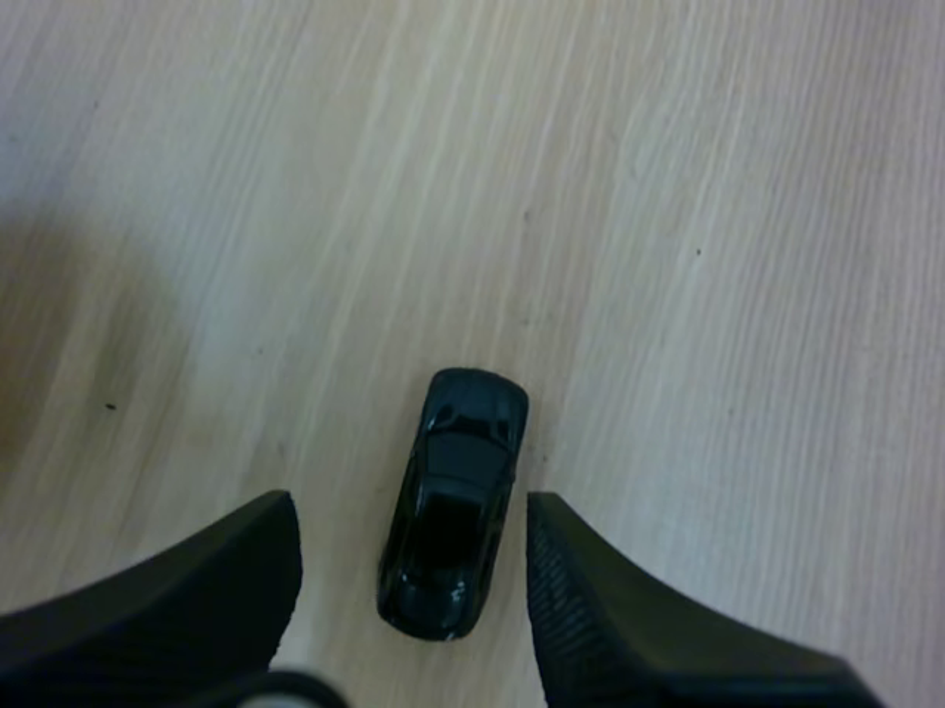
The width across the car works out to 2.6 centimeters.
The Euclidean distance from the desk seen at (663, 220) to the car seen at (451, 502) measures 10.5 centimeters.
Measured along its longest side, the car is about 6.8 centimeters.
The depth at the desk is 17.3 centimeters.
